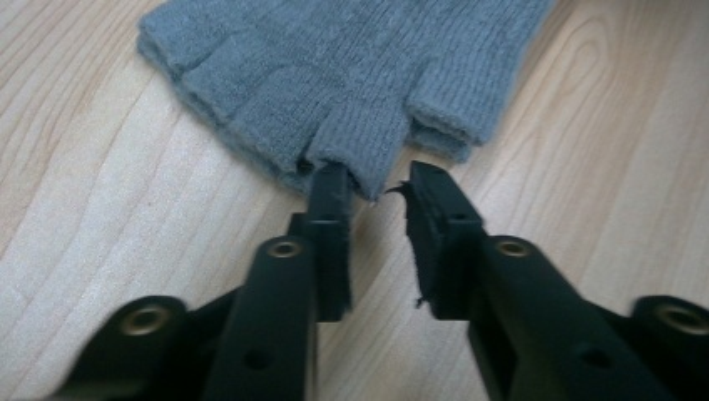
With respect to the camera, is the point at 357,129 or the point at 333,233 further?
the point at 357,129

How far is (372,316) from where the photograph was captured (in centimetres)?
11.6

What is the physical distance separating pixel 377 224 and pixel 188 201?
6.3 cm

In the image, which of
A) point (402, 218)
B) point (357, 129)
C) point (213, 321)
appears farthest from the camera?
point (402, 218)

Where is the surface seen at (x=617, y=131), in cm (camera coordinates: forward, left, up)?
(14.4, -10.7, 2.8)

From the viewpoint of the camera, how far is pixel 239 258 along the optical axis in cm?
11.6

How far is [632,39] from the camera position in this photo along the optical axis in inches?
6.17

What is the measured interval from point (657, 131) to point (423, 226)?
0.127 meters

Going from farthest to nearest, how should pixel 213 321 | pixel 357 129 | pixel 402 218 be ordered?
pixel 402 218
pixel 357 129
pixel 213 321

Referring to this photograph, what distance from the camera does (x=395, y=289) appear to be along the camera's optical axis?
0.119m

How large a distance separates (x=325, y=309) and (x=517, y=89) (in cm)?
11.7

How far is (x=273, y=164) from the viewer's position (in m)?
0.120

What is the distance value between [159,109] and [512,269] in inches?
4.77

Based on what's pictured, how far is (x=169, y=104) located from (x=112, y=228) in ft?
0.150

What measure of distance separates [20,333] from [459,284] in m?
0.123

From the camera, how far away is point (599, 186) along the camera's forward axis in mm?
137

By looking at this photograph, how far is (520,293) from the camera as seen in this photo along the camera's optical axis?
0.062m

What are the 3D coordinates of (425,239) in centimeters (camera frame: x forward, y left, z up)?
(8.7, -1.8, -1.0)

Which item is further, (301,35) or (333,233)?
(301,35)

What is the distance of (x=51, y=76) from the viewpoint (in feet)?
0.404

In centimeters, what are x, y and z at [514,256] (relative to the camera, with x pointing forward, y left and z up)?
(7.2, -3.2, -1.1)

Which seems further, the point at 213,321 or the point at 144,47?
the point at 144,47

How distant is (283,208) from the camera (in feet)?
0.399
